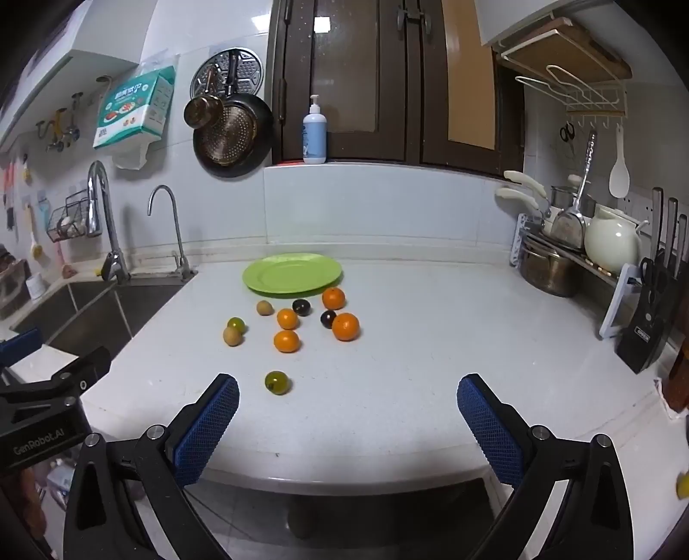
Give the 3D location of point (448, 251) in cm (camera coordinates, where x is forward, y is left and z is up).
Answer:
(68.8, -27.5, 12.2)

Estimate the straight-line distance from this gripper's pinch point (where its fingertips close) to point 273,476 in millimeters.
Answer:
160

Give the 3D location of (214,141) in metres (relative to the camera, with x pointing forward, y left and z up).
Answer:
(0.502, 0.325, 0.376)

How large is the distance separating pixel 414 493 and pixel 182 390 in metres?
0.296

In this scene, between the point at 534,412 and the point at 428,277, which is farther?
the point at 428,277

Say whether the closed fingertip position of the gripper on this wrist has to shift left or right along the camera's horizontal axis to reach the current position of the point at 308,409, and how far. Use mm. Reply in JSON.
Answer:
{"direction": "left", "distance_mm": 44}

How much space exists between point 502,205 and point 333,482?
76.5 cm

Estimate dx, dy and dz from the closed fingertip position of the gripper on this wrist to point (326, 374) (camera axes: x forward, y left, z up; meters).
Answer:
(0.194, 0.029, -0.061)

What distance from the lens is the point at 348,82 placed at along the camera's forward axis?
54.9 centimetres

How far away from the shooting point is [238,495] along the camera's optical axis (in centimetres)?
24.0

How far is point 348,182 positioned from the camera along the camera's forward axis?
2.009 feet

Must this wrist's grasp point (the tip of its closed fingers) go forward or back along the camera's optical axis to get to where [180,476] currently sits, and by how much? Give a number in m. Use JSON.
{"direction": "back", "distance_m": 0.075}

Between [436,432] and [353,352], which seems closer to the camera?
[436,432]

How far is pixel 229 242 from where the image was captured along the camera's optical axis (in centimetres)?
67.1

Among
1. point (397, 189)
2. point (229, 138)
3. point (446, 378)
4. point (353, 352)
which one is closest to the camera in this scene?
point (446, 378)

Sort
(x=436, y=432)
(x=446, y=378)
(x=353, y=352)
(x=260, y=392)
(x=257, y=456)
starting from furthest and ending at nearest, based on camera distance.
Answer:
(x=353, y=352) → (x=446, y=378) → (x=260, y=392) → (x=436, y=432) → (x=257, y=456)

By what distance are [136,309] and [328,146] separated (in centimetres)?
63.0

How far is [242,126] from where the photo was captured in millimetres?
492

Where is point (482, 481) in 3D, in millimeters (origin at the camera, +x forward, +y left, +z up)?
(199, -140, -192)

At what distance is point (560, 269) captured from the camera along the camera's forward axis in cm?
50.4

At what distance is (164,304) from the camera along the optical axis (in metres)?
0.461

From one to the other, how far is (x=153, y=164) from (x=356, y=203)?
60.9cm

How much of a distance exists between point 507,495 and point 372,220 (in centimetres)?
63.4

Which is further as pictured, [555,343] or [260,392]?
[555,343]

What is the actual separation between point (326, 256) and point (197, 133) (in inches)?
18.92

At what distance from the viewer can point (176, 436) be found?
0.062 m

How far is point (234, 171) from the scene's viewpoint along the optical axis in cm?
56.5
